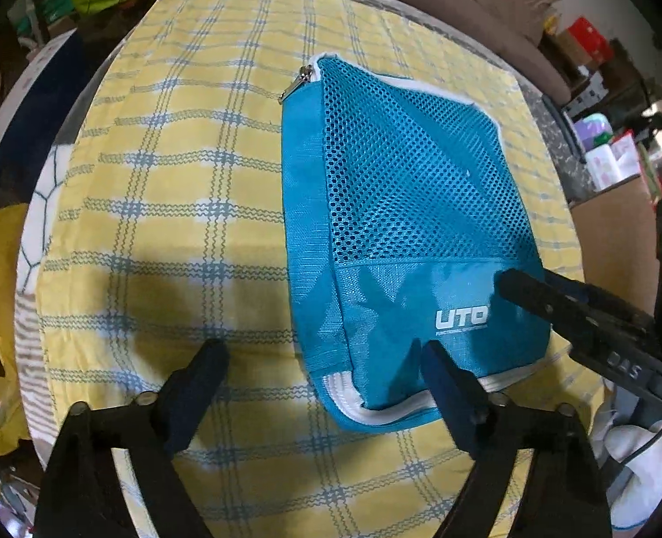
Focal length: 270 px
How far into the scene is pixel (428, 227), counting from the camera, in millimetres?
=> 139 mm
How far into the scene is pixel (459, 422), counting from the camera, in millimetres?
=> 72 mm
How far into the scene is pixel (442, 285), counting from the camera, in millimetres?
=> 138 mm
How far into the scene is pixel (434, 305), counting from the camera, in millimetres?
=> 135 mm
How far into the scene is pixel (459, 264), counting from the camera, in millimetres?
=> 142 mm
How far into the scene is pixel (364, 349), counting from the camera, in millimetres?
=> 112 mm
